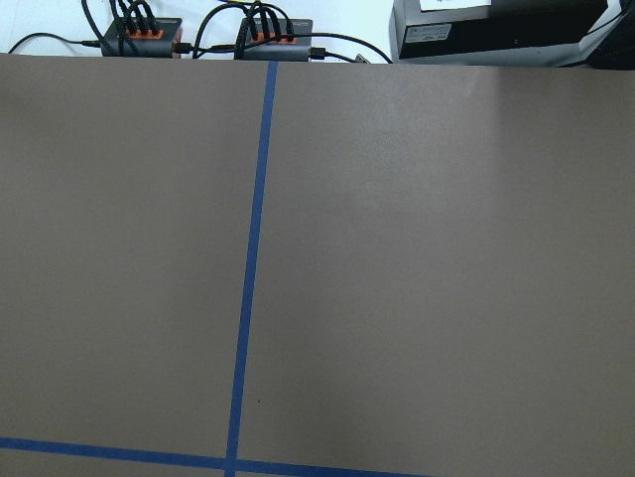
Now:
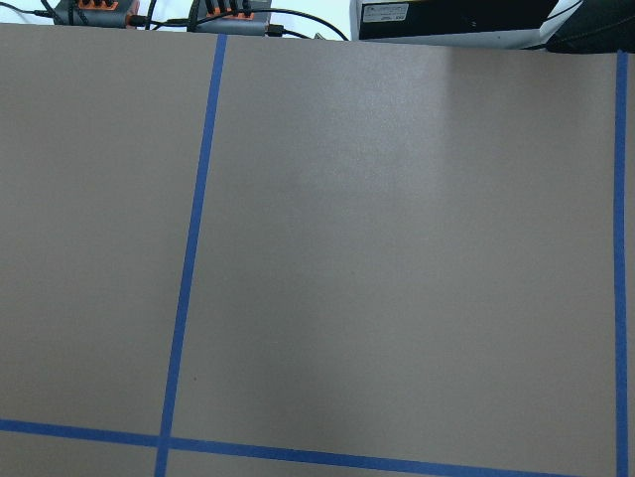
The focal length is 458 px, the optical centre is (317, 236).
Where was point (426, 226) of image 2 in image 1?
[482, 244]
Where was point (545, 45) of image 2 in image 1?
[586, 60]
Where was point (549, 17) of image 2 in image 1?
[589, 31]
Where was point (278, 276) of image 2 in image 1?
[337, 298]
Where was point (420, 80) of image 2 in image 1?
[469, 101]
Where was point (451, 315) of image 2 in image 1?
[511, 333]
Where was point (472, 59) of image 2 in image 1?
[520, 78]
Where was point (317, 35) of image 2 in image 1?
[359, 56]
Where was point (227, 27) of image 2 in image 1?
[271, 51]
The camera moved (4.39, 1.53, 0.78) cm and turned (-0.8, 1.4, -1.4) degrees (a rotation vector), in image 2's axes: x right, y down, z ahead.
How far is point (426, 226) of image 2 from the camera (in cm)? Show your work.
In image 1: (482, 244)
Lens distortion: small
With the camera's turn undone = (482, 244) rotated by (0.8, -1.4, 1.4) degrees = (469, 241)
Parallax in x = 469 - 426 = 43 px
Pixels from centre = 469 - 317 = 152 px
Depth = (focal length * move right - pixels from centre * move ahead) / parallax = (458 * 4.39 - 152 * 0.78) / 43 = (2010.62 - 118.56) / 43 = 1892.06 / 43 = 44.0 cm
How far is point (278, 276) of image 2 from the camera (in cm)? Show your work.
In image 1: (337, 298)
Lens distortion: small
With the camera's turn undone = (337, 298) rotated by (0.8, -1.4, 1.4) degrees = (324, 292)
Parallax in x = 324 - 278 = 46 px
Pixels from centre = 324 - 317 = 7 px
Depth = (focal length * move right - pixels from centre * move ahead) / parallax = (458 * 4.39 - 7 * 0.78) / 46 = (2010.62 - 5.46) / 46 = 2005.16 / 46 = 43.6 cm
